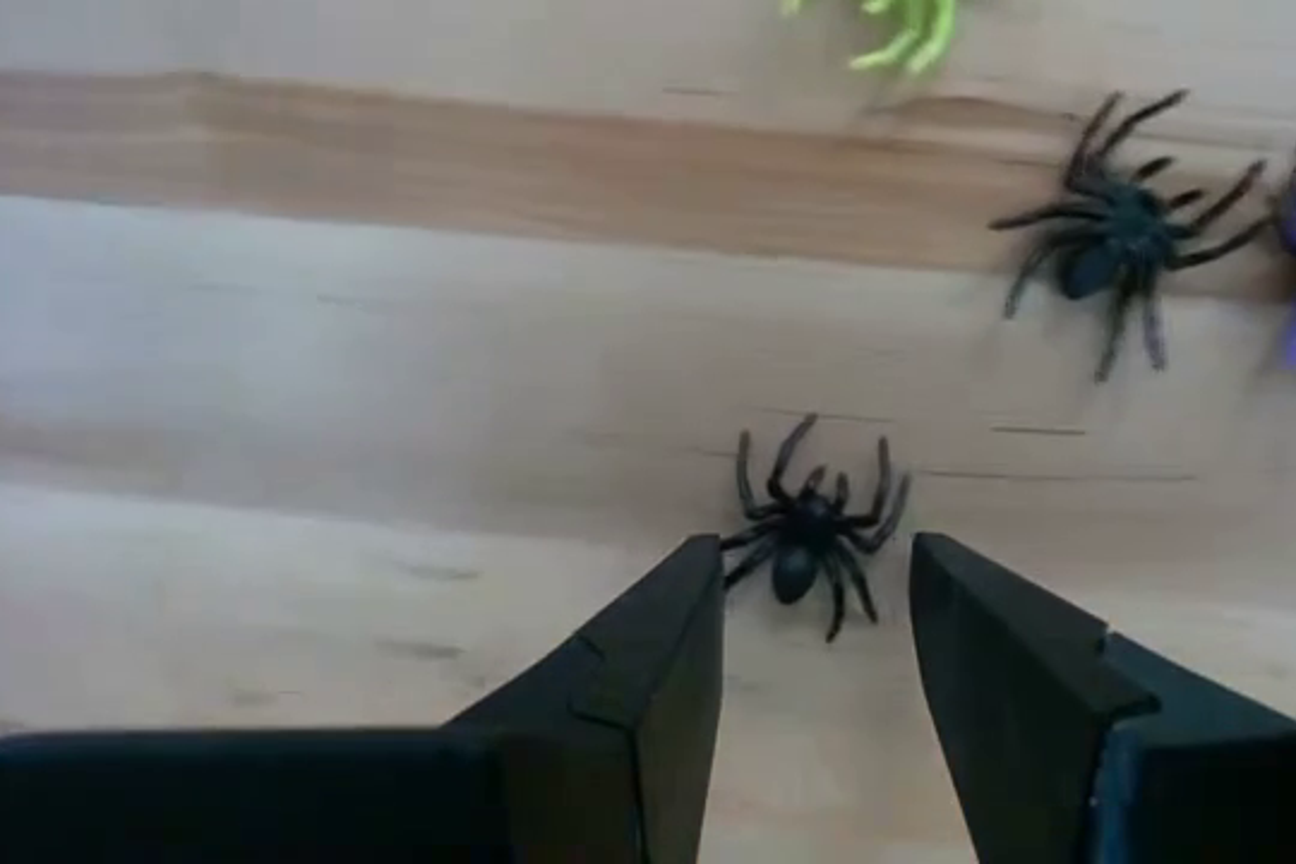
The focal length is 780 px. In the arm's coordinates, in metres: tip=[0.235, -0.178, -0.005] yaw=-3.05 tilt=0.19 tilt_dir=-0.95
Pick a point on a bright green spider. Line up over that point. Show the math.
Bright green spider: at (918, 46)
Where the gripper would land: (829, 552)
Error right in the picture ~ 0.010 m
Error up in the picture ~ 0.068 m
Picture right, in the arm's axes = (cos(yaw), sin(yaw)) = (cos(-3.05), sin(-3.05)) = (-0.996, -0.091)
Picture up, in the arm's axes = (-sin(yaw), cos(yaw)) = (0.091, -0.996)
Move = error right * picture right + error up * picture up = 0.010 * (-0.996, -0.091) + 0.068 * (0.091, -0.996) = (-0.004, -0.069) m
New position = tip + move = (0.235, -0.178) + (-0.004, -0.069) = (0.231, -0.247) m
Distance to move = sqrt((-0.004)**2 + (-0.069)**2) = 0.069 m
Lined up already (within 0.02 m)? 0.069 >= 0.02, so no
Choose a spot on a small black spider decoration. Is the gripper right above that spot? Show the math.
Small black spider decoration: at (800, 536)
Where the gripper would land: (829, 552)
Error right in the picture ~ -0.005 m
Error up in the picture ~ 0.002 m
Picture right, in the arm's axes = (cos(yaw), sin(yaw)) = (cos(-3.05), sin(-3.05)) = (-0.996, -0.091)
Picture up, in the arm's axes = (-sin(yaw), cos(yaw)) = (0.091, -0.996)
Move = error right * picture right + error up * picture up = -0.005 * (-0.996, -0.091) + 0.002 * (0.091, -0.996) = (0.005, -0.002) m
New position = tip + move = (0.235, -0.178) + (0.005, -0.002) = (0.240, -0.180) m
Distance to move = sqrt(0.005**2 + (-0.002)**2) = 0.005 m
Lined up (within 0.02 m)? 0.005 < 0.02, so yes
